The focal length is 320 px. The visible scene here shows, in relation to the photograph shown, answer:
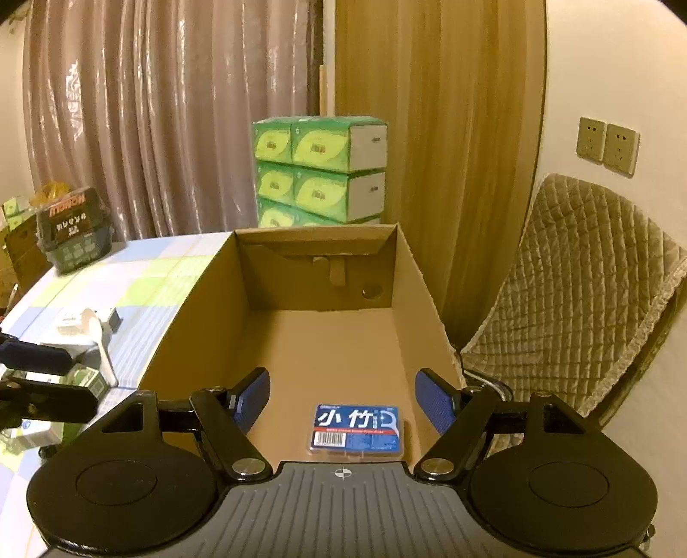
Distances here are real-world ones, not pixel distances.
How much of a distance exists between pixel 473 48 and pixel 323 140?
16.82 inches

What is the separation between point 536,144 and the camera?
0.616 meters

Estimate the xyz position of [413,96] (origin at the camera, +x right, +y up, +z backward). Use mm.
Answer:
(147, 414, -558)

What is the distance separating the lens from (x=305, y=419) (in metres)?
0.314

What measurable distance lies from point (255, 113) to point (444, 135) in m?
1.007

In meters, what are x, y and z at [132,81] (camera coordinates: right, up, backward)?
(-0.993, 1.023, -1.019)

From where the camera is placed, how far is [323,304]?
44.9 centimetres

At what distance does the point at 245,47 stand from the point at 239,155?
1.761 ft

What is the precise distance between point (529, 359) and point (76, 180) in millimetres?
2131

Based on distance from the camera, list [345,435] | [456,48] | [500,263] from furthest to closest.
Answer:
1. [500,263]
2. [456,48]
3. [345,435]

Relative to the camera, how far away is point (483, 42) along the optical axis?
1.574ft

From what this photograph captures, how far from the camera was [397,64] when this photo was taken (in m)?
0.517

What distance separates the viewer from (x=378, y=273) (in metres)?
0.423

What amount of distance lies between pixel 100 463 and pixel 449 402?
10.4 centimetres

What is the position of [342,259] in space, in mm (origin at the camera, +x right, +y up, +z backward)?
(1, 48, -408)

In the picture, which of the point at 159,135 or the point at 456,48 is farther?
the point at 159,135

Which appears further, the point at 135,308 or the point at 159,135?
the point at 159,135

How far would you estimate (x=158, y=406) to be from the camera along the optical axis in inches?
3.05

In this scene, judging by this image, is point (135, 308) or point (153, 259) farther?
point (153, 259)

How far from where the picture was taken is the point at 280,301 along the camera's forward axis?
0.448m

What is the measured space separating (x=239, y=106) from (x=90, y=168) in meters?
0.901

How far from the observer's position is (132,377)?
34.5 cm

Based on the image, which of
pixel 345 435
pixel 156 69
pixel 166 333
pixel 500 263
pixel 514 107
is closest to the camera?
pixel 166 333
